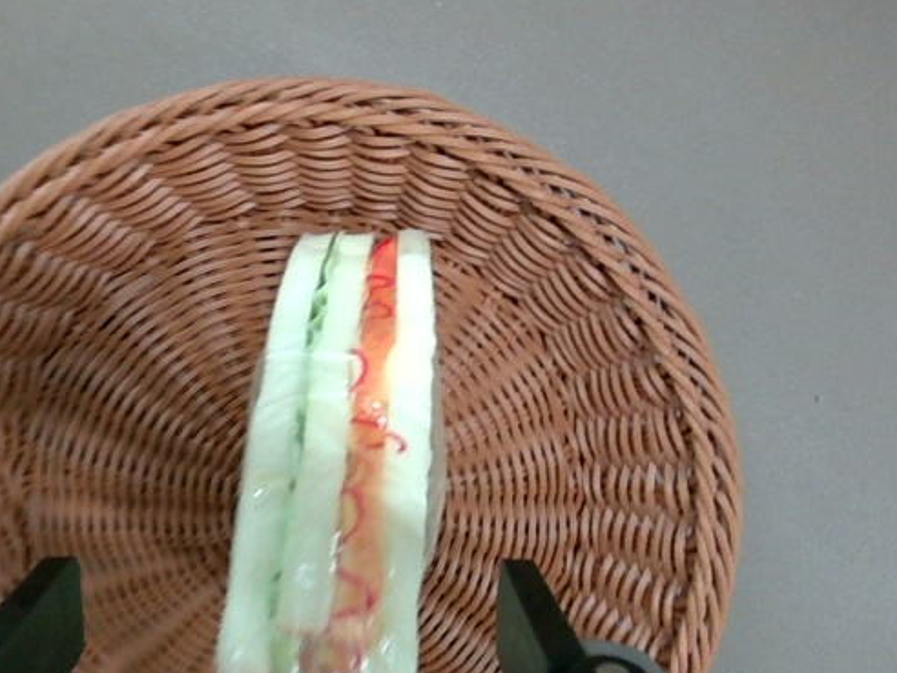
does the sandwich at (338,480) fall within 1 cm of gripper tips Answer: No
